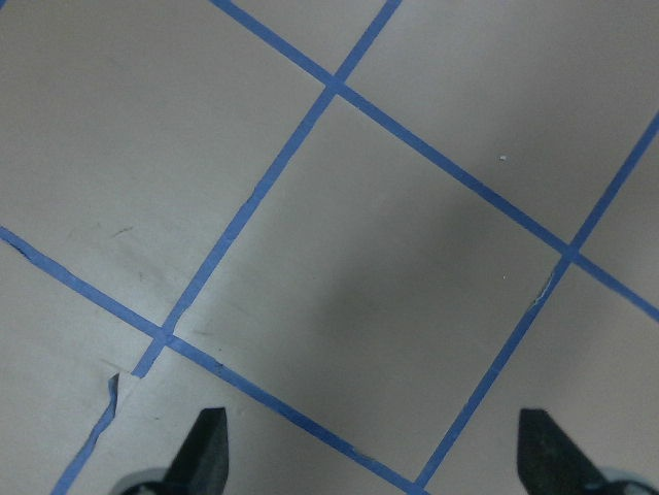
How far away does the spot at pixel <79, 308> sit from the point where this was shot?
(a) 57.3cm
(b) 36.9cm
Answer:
b
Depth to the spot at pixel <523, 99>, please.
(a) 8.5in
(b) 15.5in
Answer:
b
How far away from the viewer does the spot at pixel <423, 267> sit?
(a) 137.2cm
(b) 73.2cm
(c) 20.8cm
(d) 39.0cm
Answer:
d
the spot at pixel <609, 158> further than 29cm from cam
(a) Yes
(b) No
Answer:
a
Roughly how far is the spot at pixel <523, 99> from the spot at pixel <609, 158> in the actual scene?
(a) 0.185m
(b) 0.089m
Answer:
b
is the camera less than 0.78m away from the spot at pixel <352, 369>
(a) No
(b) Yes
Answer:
b
